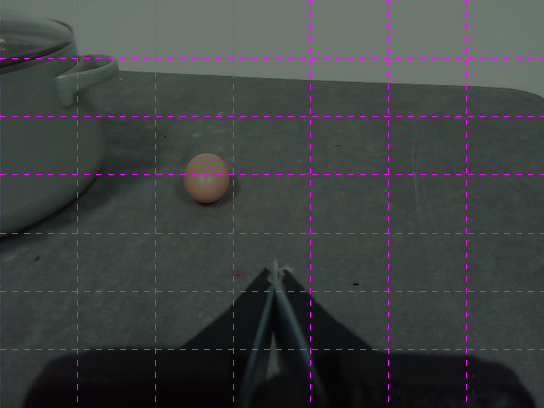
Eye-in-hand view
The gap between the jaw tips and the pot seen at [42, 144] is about 25 cm.
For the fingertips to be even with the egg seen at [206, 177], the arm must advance 22 cm.
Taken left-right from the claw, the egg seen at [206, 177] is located 7 cm to the left.
